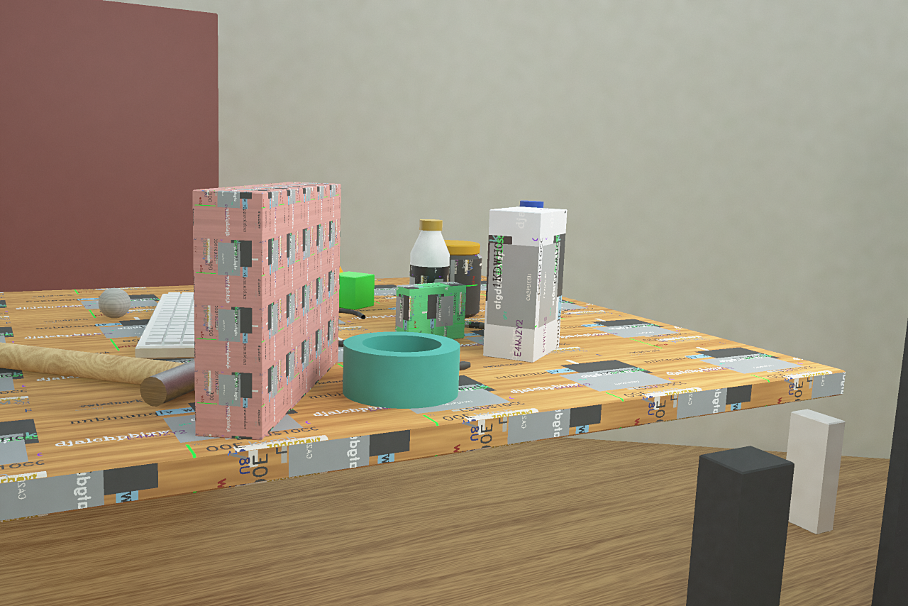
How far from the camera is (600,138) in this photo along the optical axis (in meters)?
3.34

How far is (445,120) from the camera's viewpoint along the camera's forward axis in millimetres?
3381

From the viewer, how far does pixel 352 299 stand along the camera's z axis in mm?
1257

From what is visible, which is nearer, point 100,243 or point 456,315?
point 456,315

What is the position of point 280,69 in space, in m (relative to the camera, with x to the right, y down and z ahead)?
(-0.688, -0.927, 3.410)

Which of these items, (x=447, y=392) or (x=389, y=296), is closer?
(x=447, y=392)

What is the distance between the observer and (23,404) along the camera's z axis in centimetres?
74.2

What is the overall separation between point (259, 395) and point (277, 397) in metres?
0.04

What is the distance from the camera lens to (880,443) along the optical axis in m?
3.42

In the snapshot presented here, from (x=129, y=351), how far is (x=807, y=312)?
9.782ft

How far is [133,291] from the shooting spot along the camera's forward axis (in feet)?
4.42

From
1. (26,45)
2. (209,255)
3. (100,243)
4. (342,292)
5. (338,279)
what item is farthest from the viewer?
(100,243)

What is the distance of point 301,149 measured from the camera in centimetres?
345.3

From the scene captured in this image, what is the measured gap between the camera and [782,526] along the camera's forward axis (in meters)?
2.05

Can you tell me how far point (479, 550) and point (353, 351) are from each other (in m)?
1.84

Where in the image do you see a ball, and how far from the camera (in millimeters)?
[114,303], 1110 millimeters

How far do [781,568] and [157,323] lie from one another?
1.67 m

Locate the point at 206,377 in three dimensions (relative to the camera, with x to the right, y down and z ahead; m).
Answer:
(-0.193, 0.058, 0.668)
